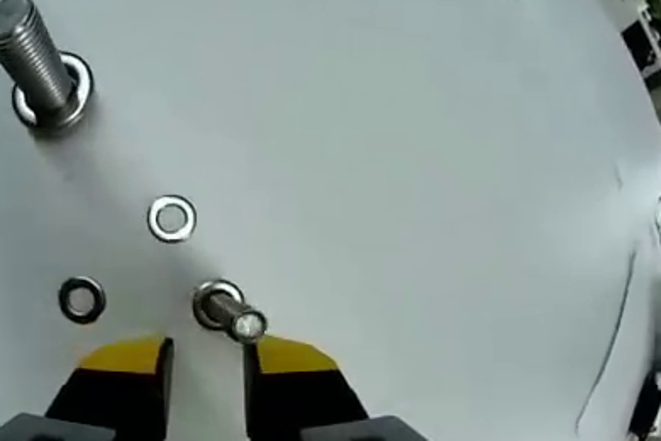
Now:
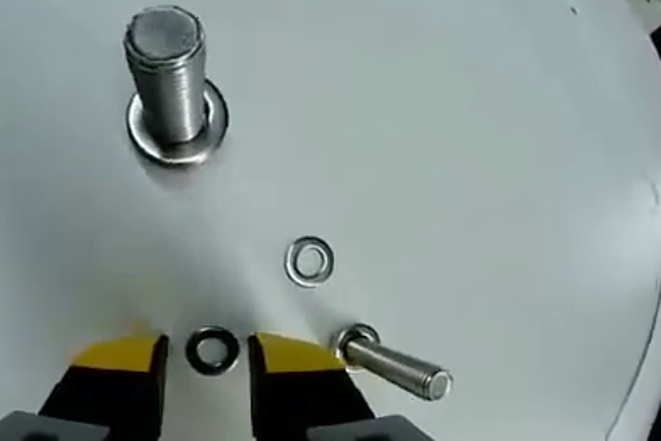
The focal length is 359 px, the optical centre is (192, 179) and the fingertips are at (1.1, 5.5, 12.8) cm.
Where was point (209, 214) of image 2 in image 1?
[82, 174]
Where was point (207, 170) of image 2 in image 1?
[82, 135]
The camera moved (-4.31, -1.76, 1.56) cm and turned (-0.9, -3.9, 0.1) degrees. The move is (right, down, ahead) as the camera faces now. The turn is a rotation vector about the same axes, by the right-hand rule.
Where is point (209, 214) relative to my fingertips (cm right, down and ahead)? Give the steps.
Same point in image 1: (82, 174)
Lens distortion: small
With the camera's turn undone = (82, 174) rotated by (0.9, 3.9, -0.1) degrees = (108, 169)
Disparity in x = 108 - 209 = -101 px
Pixels from centre = 108 - 192 = -84 px
Depth = (focal length × move right - pixels from centre × move ahead) / disparity = (359 × (-4.31) - (-84) × 1.56) / (-101) = (-1547.29 - (-131.04)) / (-101) = -1416.25 / (-101) = 14.0 cm
Right of the camera = (x - centre x) × depth / focal length = (209 - 192) × 14.0 / 359 = 0.7 cm
Down from the camera = (y - centre y) × depth / focal length = (214 - 179) × 14.0 / 359 = 1.4 cm
Offset = (right, down, depth) - fingertips = (0.7, 1.4, 14.0) - (1.1, 5.5, 12.8) = (-0.4, -4.1, 1.2) cm
Would the fingertips close on that exact spot? no
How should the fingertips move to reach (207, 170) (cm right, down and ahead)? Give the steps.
Same point in image 1: (82, 135)
Lens distortion: small
With the camera's turn undone = (82, 135) rotated by (0.9, 3.9, -0.1) degrees = (108, 130)
Disparity in x = 108 - 207 = -99 px
Pixels from centre = 108 - 192 = -84 px
Depth = (focal length × move right - pixels from centre × move ahead) / disparity = (359 × (-4.31) - (-84) × 1.56) / (-99) = (-1547.29 - (-131.04)) / (-99) = -1416.25 / (-99) = 14.3 cm
Right of the camera = (x - centre x) × depth / focal length = (207 - 192) × 14.3 / 359 = 0.6 cm
Down from the camera = (y - centre y) × depth / focal length = (170 - 179) × 14.3 / 359 = -0.4 cm
Offset = (right, down, depth) - fingertips = (0.6, -0.4, 14.3) - (1.1, 5.5, 12.8) = (-0.5, -5.9, 1.5) cm
Would the fingertips close on that exact spot? no
